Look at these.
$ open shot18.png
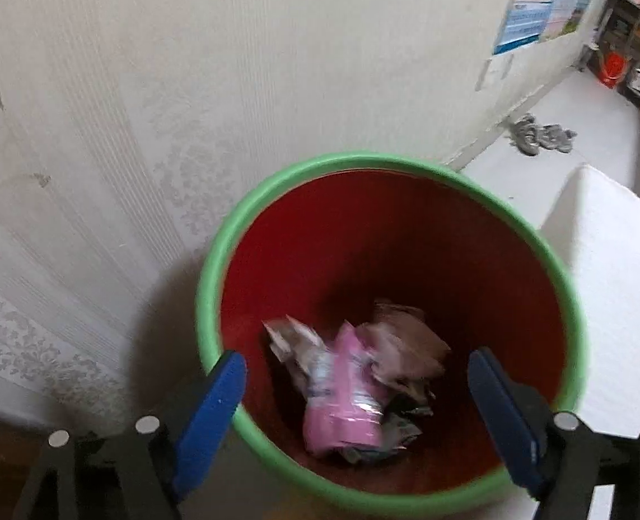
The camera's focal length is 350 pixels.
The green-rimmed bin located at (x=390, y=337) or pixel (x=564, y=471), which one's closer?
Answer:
pixel (x=564, y=471)
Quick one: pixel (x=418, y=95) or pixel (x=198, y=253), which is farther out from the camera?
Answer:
pixel (x=418, y=95)
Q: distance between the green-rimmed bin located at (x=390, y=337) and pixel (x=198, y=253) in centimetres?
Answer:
22.8 cm
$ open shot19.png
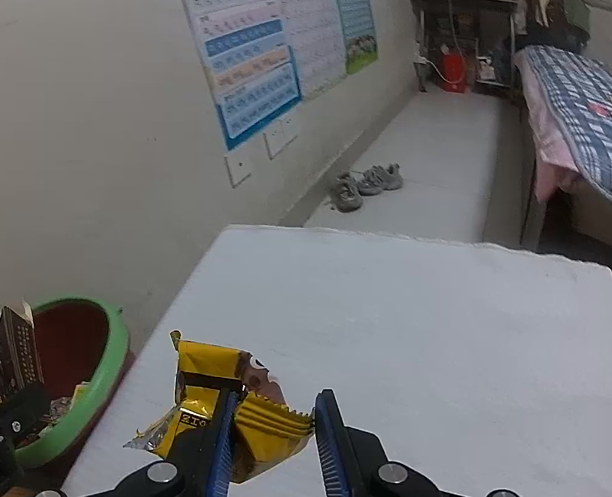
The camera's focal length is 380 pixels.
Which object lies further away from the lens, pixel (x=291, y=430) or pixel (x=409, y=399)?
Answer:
pixel (x=409, y=399)
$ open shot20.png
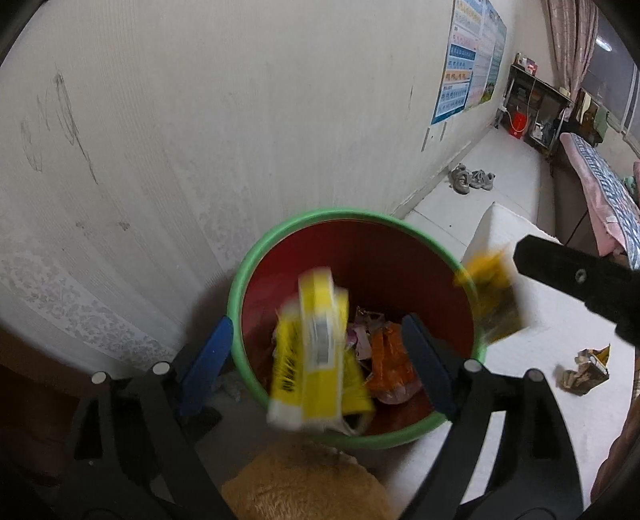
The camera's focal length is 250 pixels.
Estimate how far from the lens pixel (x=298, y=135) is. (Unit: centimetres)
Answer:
32.4 cm
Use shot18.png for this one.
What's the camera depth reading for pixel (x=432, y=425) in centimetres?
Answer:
31.9 cm
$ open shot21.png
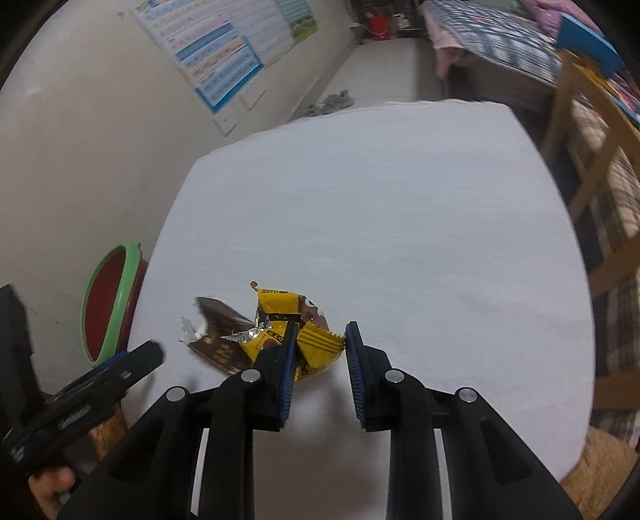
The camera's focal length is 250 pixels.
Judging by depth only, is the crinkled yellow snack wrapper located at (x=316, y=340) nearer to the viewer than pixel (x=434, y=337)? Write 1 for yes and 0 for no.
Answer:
1
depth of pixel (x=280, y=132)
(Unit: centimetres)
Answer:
32.5 cm
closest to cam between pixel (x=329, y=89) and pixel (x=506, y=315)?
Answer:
pixel (x=506, y=315)
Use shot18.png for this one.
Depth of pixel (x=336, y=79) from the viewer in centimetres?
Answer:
34.9 cm
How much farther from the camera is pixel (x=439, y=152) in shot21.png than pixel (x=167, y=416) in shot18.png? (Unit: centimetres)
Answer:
14.1 cm
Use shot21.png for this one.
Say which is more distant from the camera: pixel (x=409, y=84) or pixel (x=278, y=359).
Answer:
pixel (x=409, y=84)
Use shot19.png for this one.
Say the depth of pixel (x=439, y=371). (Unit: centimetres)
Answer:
31.7 cm
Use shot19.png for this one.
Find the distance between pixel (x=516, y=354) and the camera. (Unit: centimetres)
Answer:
31.5 cm
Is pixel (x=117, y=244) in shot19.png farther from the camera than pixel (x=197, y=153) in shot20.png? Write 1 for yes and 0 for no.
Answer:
1
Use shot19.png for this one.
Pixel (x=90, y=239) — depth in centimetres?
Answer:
61.9 cm
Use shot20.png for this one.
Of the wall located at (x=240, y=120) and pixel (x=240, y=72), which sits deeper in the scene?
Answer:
the wall located at (x=240, y=120)
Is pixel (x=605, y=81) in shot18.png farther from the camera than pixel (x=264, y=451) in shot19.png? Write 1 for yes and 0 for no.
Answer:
1
